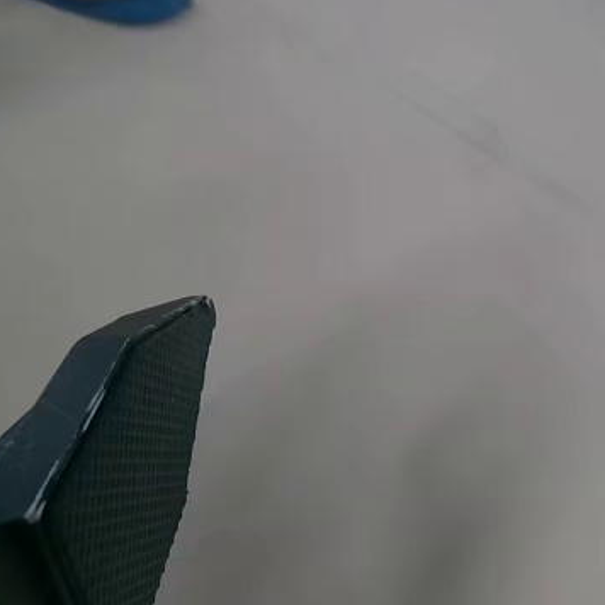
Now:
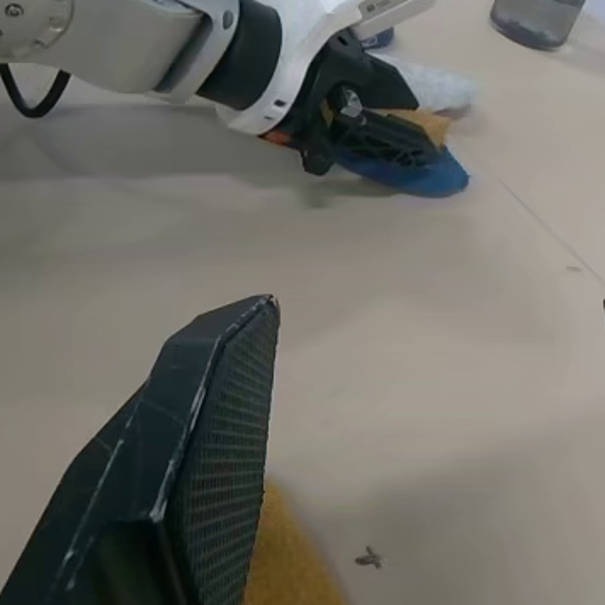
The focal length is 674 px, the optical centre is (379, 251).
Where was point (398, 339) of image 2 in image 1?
[137, 156]
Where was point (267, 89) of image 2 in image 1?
moved
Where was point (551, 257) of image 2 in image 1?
[294, 54]
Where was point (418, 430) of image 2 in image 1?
[173, 234]
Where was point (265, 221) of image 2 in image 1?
out of view
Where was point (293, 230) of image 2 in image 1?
out of view
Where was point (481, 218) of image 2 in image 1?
[214, 29]
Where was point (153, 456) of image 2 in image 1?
on the gripper
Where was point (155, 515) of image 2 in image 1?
on the gripper
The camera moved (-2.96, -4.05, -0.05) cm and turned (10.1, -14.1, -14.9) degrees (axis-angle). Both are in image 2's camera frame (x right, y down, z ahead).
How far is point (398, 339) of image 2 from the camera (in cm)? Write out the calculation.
Match in image 1: (137, 156)
Lens distortion: small
Without the rotation = (137, 156) rotated by (-10.1, 14.1, 14.9) degrees = (328, 242)
Shift in y = 242 − 339 = -97 px
Pixels from centre = 242 − 251 = -9 px
Depth = (focal length × move down − pixels from centre × move ahead) ÷ shift = (674 × (-4.05) − (-9) × (-0.05)) ÷ (-97) = (-2729.7 − 0.45) ÷ (-97) = -2730.15 ÷ (-97) = 28.1 cm
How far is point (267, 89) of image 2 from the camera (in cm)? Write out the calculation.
Match in image 1: it moved, so can't triangulate
Depth by eye ≈ 28.8 cm
